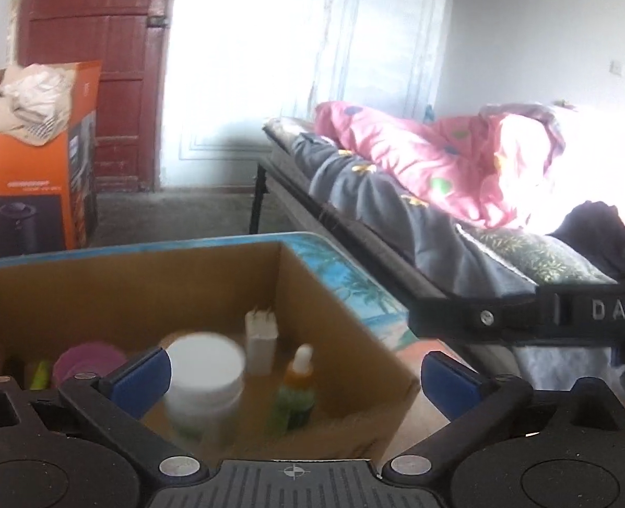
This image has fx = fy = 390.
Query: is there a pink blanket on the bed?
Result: yes, there is
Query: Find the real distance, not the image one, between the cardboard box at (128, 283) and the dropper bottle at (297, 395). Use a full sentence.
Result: A straight line from the cardboard box at (128, 283) to the dropper bottle at (297, 395) would be 7.0 inches long.
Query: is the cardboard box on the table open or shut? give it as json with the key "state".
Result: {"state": "open"}
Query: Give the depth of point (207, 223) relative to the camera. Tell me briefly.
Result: Along the camera's viewing axis, point (207, 223) is 67.9 inches out.
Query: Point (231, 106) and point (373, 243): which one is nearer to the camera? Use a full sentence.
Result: Of point (231, 106) and point (373, 243), the shallower in depth is point (373, 243).
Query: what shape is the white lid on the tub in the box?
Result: round
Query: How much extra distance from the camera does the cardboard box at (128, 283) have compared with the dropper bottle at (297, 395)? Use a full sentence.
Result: Along the depth axis, the cardboard box at (128, 283) lies beyond the dropper bottle at (297, 395) by 1.9 inches.
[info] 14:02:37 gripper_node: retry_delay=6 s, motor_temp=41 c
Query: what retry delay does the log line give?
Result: the retry delay is 6 s.
